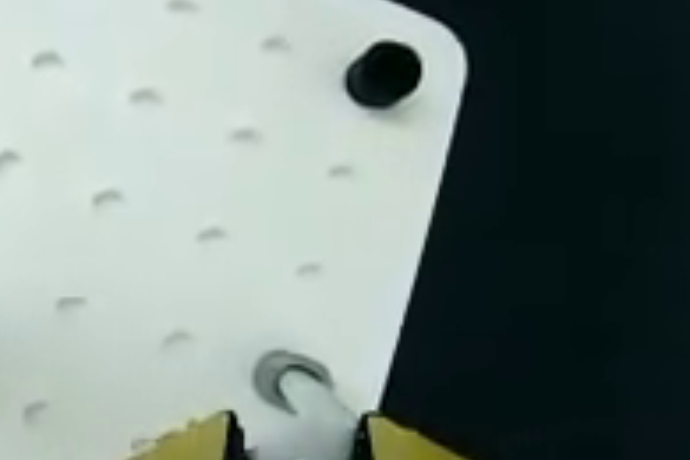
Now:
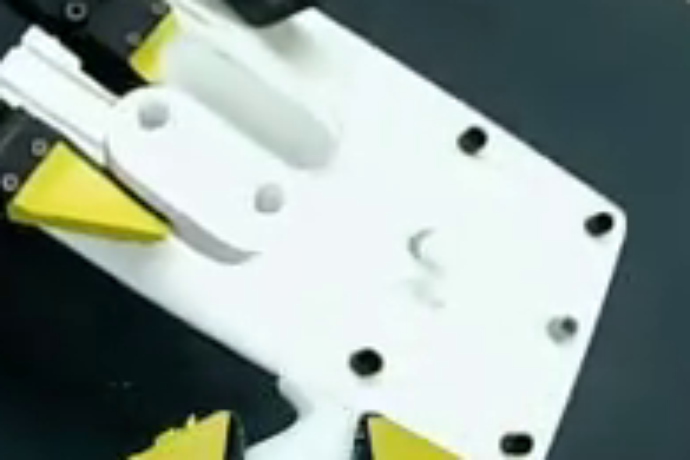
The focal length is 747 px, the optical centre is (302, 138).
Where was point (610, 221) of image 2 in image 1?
[415, 61]
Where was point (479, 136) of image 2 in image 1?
out of view
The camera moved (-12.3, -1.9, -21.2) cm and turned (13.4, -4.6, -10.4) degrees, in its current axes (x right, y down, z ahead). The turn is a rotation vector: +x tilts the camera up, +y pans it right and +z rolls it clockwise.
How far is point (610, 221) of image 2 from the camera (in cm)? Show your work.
Same point in image 1: (415, 61)
Lens distortion: too large to triangulate
Depth: about 35.0 cm
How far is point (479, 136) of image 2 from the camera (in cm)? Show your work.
Same point in image 1: out of view, so can't triangulate
Depth: about 35.0 cm
